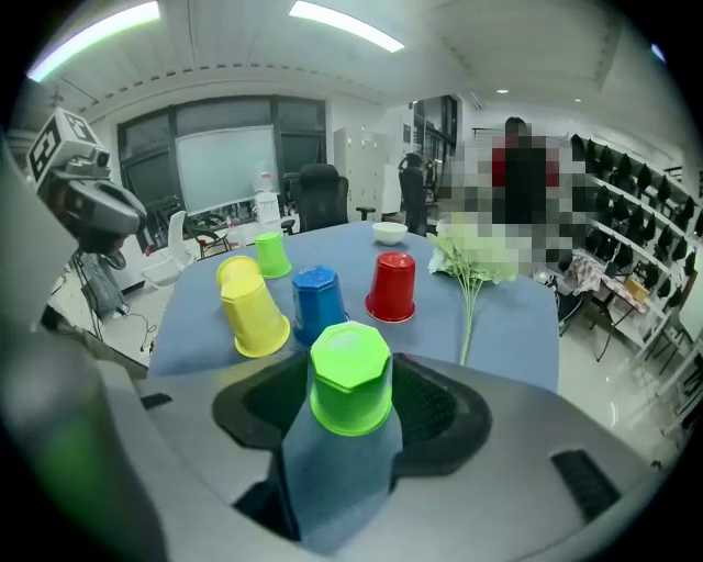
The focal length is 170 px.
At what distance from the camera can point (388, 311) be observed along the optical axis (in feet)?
0.705

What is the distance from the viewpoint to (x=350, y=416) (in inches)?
3.58

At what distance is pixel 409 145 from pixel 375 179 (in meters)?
1.728

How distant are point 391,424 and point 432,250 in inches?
16.17

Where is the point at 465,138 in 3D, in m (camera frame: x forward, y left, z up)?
(3.479, -3.376, 4.012)

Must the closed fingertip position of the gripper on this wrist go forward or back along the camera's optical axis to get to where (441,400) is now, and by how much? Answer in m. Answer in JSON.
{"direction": "back", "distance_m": 0.057}

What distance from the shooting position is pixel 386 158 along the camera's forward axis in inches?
110.65

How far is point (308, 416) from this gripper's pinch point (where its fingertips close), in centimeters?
8.0

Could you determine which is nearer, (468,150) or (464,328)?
(464,328)

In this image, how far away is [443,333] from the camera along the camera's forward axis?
0.637ft

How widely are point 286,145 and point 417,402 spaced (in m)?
3.448

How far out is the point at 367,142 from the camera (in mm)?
2439

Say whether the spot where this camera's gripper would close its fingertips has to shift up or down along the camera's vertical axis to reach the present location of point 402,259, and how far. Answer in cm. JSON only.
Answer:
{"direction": "up", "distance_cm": 7.2}

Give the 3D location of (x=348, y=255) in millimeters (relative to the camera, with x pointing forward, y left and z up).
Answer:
(406, 5, 47)

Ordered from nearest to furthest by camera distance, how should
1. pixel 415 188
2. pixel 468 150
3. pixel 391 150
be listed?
pixel 415 188
pixel 391 150
pixel 468 150

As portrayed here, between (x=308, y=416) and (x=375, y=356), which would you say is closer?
(x=375, y=356)

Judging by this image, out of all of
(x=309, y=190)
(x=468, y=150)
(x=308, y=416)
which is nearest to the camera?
(x=308, y=416)

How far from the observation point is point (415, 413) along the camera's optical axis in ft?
0.211

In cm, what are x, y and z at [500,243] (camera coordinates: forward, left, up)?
(23.4, -26.7, 5.6)

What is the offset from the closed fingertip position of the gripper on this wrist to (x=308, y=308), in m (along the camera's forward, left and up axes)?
(0.060, 0.037, 0.017)

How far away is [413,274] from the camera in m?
0.203

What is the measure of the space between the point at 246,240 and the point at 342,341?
2.802 m

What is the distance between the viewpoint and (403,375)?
7.5 cm

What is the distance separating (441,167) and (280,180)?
4.455 metres

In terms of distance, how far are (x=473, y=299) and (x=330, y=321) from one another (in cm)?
24.3

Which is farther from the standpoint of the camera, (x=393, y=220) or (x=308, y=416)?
(x=393, y=220)

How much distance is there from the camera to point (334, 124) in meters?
2.355
